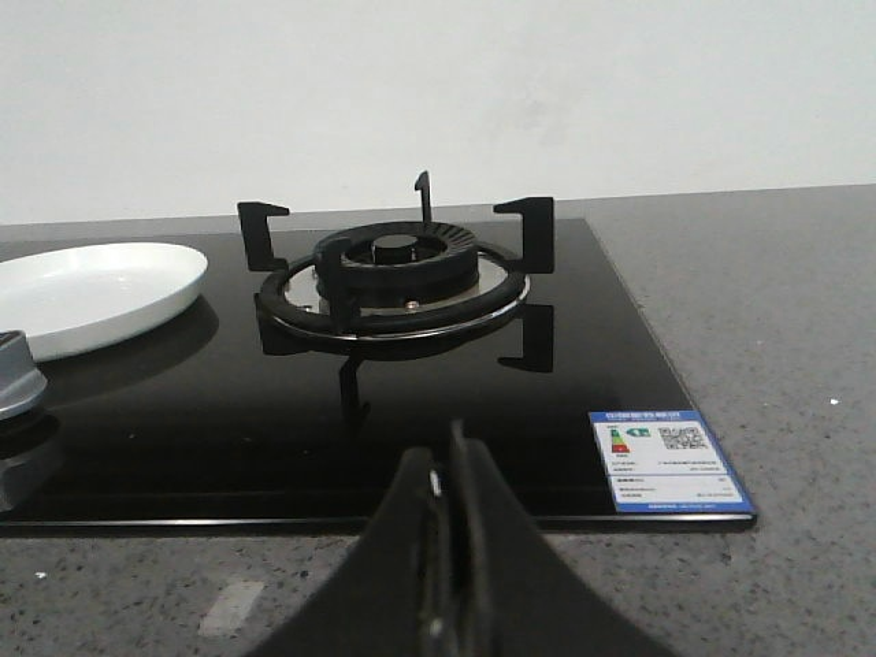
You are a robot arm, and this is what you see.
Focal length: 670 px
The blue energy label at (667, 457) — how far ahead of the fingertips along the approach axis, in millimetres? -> It's 118 millimetres.
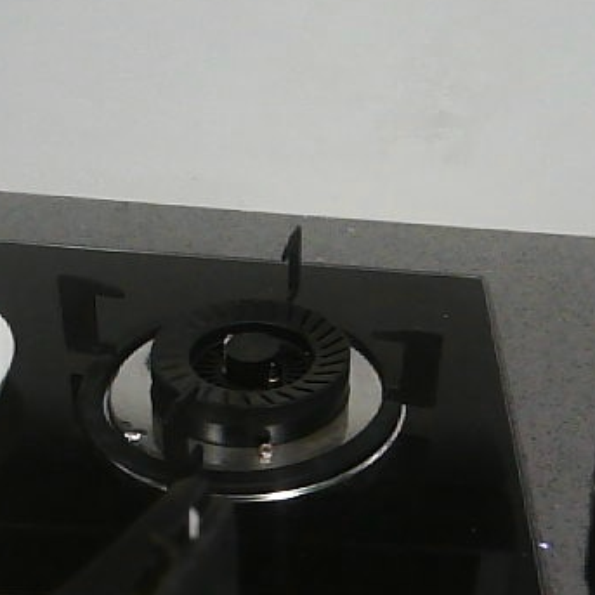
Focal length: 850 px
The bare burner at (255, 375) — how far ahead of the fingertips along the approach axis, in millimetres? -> It's 318 millimetres.
